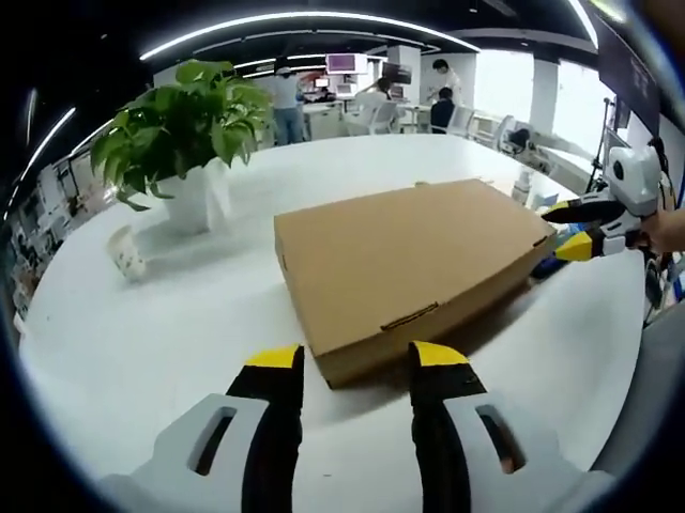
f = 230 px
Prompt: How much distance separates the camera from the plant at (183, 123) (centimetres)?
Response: 22.8 centimetres

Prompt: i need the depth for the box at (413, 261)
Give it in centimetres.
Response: 16.5 centimetres

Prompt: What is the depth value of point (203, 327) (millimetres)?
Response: 212 millimetres

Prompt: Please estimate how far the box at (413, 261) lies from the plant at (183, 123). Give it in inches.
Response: 14.2 inches

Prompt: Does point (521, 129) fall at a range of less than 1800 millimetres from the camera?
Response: no

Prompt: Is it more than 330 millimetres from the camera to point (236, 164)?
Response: yes

